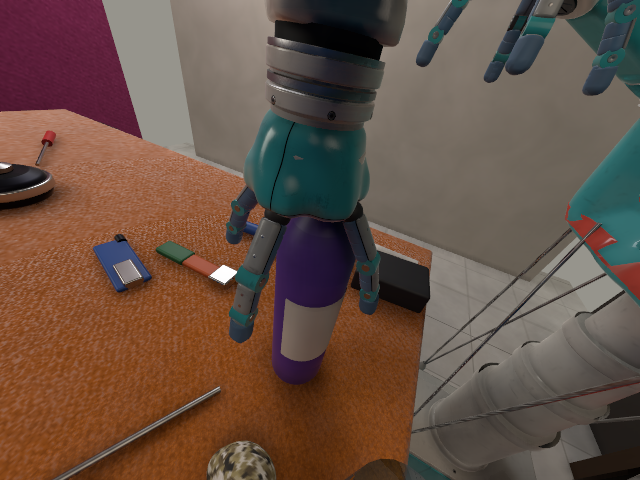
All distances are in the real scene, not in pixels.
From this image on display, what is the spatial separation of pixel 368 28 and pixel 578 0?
1.567 feet

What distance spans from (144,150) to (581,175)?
7.553 ft

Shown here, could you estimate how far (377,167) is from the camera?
1889mm

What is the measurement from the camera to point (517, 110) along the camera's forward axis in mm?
1365

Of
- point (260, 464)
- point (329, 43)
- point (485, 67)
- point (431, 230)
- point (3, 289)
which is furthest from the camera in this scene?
point (431, 230)

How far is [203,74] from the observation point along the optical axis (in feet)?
7.160

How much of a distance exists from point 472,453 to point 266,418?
66.6 cm

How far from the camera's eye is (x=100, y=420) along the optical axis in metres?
0.245

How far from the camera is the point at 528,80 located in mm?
1287

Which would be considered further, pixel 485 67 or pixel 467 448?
pixel 485 67

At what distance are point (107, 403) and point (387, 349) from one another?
0.365 m

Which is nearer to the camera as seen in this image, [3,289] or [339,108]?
[339,108]

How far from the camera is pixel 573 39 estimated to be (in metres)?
1.153

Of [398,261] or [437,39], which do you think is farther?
[398,261]

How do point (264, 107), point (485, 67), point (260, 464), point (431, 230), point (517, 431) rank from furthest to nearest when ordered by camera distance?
point (264, 107), point (431, 230), point (485, 67), point (517, 431), point (260, 464)

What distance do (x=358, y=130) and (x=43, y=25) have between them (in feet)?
8.498

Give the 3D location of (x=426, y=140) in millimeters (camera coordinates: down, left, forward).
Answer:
(-722, -773, 1644)

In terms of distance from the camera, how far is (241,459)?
0.691ft

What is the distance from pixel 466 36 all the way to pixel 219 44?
6.287 ft

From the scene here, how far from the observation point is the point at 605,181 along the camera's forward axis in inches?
15.57

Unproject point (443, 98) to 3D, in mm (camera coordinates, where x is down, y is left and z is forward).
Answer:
(-929, -811, 1488)

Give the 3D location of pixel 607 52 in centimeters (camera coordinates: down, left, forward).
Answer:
(-14.9, -22.9, 18.1)

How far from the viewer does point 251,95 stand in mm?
2070
